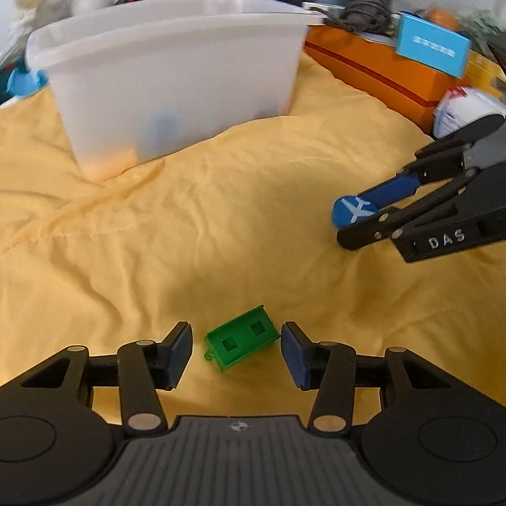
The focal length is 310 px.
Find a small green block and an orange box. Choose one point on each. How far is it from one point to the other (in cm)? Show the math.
Small green block: at (232, 342), depth ~ 16.3 cm
Orange box: at (407, 86), depth ~ 33.1 cm
Offset across the image ~ 36.5 cm
Depth offset = 33.1 - 16.3 = 16.8 cm
Distance = sqrt(offset across the image**2 + depth offset**2) = sqrt(36.5**2 + 16.8**2) = 40.2 cm
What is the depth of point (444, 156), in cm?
17.5
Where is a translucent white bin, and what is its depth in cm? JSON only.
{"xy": [148, 78], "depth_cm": 20.8}
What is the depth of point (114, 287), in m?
0.192
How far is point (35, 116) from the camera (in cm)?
32.1
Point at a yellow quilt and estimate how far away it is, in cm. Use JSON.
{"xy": [32, 260], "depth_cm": 19.7}
